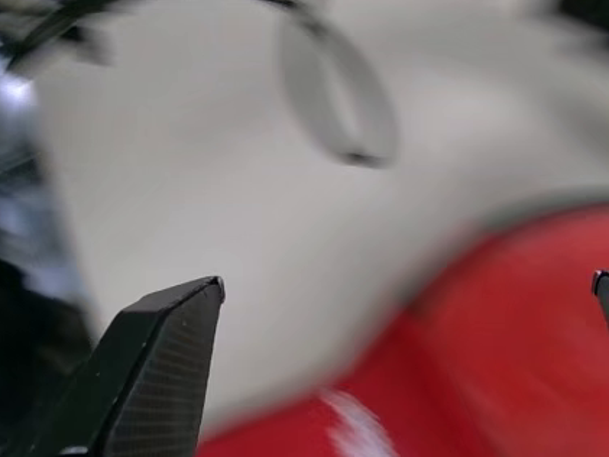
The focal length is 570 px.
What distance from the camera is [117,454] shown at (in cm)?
6.3

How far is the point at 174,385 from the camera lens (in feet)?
0.26

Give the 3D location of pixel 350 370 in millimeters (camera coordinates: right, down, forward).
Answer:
(20, 61, 240)

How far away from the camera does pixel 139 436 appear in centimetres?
6.8

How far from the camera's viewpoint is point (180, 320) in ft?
0.27

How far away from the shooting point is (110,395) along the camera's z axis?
0.213 feet

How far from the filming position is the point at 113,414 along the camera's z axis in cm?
6.3

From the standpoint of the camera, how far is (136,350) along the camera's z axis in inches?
2.81

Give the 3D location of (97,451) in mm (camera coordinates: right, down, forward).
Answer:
(-21, 23, 59)

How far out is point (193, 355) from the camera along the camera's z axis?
0.09 m

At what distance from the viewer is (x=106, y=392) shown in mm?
65
